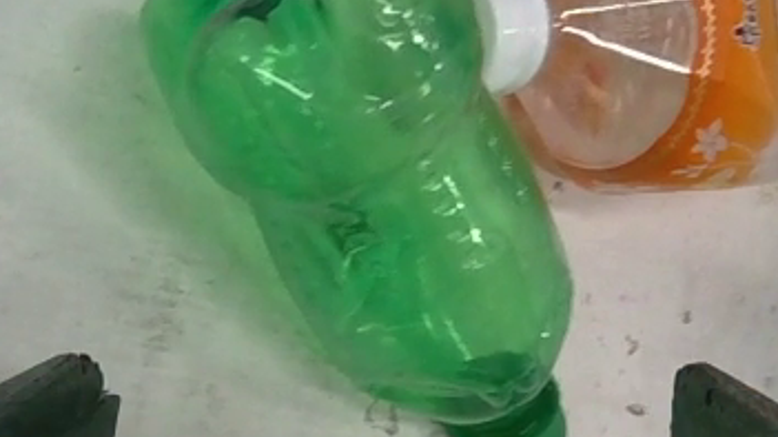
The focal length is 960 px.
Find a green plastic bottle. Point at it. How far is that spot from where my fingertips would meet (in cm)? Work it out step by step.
Where the fingertips would meet: at (384, 378), depth ≈ 14.9 cm
Green plastic bottle: at (315, 47), depth ≈ 16.0 cm
Ahead = object depth − fingertip depth = 16.0 − 14.9 = 1.1 cm
Right of the fingertips ≈ -1.2 cm
Down from the fingertips ≈ -5.4 cm
Total distance = √(ahead² + right² + down²) = √(1.1² + (-1.2)² + (-5.4)²) = 5.6 cm
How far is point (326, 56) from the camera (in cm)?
16.0
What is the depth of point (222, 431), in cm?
22.3
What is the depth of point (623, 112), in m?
0.247
